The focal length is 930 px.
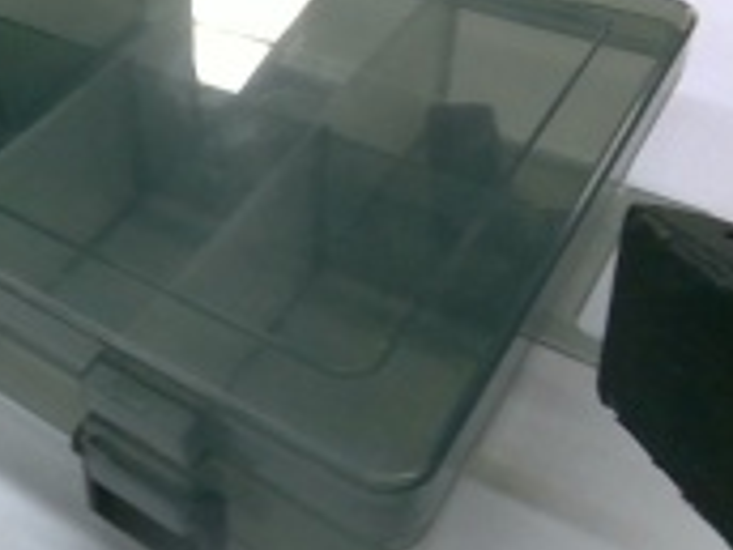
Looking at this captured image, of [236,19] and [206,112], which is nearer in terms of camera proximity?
[206,112]

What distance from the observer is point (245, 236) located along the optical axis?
15.5 centimetres

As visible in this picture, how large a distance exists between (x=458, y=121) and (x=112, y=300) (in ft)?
0.249

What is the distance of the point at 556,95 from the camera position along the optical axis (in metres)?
0.183

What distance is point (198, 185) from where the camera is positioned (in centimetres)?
16.6

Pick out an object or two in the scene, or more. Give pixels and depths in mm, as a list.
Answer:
- box (168,164): 169 mm

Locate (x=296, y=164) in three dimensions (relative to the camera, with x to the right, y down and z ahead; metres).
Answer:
(-0.013, -0.020, 0.170)

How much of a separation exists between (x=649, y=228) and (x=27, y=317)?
0.093 m

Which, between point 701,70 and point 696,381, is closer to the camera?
point 696,381

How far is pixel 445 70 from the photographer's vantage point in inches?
7.53

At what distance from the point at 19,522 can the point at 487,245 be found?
9.5cm

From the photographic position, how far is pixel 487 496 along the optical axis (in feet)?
0.577

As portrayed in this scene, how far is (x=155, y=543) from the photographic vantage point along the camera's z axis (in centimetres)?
15.4

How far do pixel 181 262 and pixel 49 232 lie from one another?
2.3cm

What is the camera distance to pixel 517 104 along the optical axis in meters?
0.182

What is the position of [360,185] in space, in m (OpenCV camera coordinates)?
(-0.002, -0.016, 0.166)

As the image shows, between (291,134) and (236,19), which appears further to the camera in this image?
(236,19)

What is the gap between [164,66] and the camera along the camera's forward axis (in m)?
0.192
